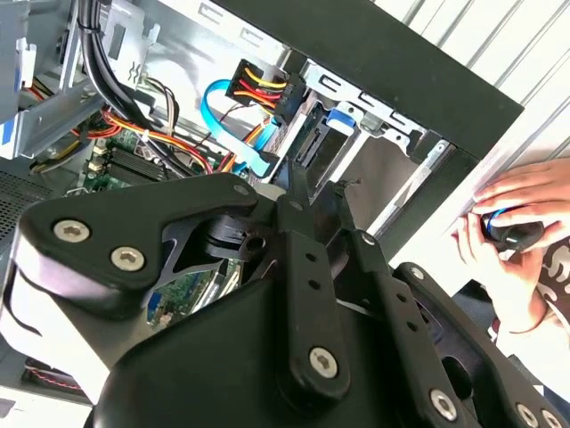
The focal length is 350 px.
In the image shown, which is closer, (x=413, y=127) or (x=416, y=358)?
(x=416, y=358)

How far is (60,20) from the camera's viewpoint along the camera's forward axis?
0.30 meters

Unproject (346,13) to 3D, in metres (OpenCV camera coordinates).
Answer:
(0.031, -0.097, 0.171)

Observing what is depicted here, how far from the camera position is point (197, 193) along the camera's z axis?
0.325ft

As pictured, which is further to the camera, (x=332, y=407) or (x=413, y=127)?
(x=413, y=127)

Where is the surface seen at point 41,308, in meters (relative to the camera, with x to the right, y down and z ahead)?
(-0.047, 0.019, 0.068)

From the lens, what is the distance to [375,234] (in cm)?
24.9

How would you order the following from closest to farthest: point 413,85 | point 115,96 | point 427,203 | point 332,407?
point 332,407
point 413,85
point 427,203
point 115,96

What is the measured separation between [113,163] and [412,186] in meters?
0.31

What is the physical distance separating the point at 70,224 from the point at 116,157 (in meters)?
0.34

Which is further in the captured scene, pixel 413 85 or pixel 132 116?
pixel 132 116

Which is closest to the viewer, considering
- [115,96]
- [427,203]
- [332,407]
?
[332,407]

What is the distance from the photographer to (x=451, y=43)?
1.118 ft

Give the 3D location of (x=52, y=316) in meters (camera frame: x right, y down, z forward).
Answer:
(-0.044, 0.020, 0.066)

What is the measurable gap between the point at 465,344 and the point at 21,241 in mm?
108

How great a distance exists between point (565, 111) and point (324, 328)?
0.45 meters

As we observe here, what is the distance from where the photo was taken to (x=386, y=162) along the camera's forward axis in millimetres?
306

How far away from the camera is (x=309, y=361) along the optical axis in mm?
62

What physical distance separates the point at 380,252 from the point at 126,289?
0.280 feet

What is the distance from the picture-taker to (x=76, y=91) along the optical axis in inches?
10.57

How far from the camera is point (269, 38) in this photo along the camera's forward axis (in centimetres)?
17.9

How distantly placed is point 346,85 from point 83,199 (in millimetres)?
155

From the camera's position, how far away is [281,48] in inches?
7.15
